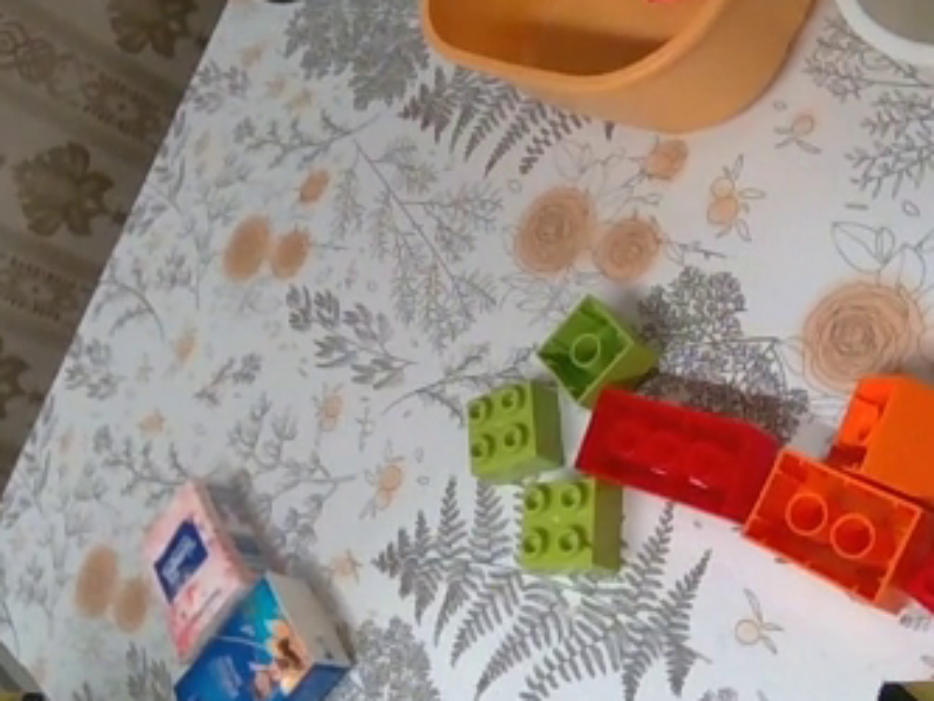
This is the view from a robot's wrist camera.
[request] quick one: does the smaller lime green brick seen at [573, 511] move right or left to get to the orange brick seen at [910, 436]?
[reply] Right
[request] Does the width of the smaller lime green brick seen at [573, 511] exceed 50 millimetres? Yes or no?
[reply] No
